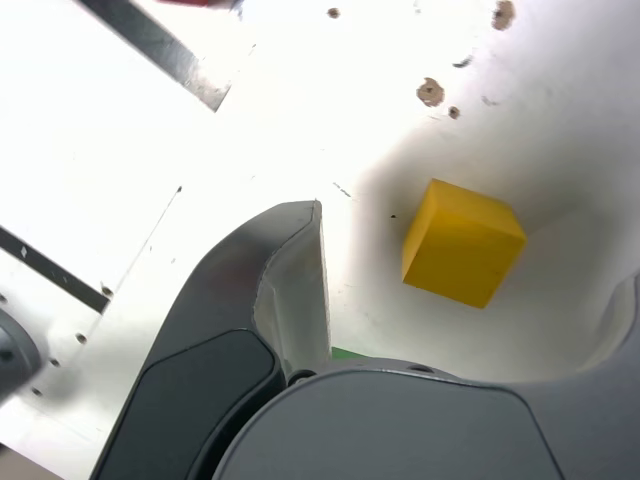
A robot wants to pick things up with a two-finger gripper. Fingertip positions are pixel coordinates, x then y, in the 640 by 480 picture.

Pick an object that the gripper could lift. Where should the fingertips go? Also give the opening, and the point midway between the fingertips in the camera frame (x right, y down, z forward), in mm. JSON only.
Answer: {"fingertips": [[396, 279], [482, 156]], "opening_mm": 79, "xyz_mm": [60, -8, 197]}

